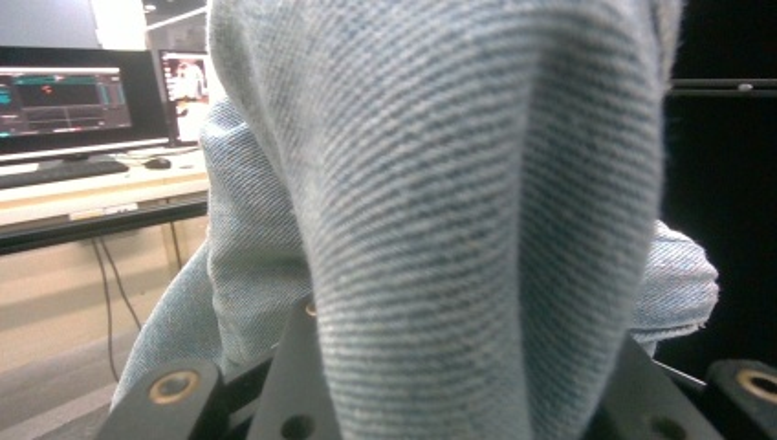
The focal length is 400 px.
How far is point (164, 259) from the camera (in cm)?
136.0
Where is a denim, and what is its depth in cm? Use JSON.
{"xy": [433, 147], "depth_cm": 4.9}
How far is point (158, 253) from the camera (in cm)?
134.3
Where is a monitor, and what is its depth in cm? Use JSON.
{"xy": [81, 107], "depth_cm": 129.6}
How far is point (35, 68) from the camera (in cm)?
121.2
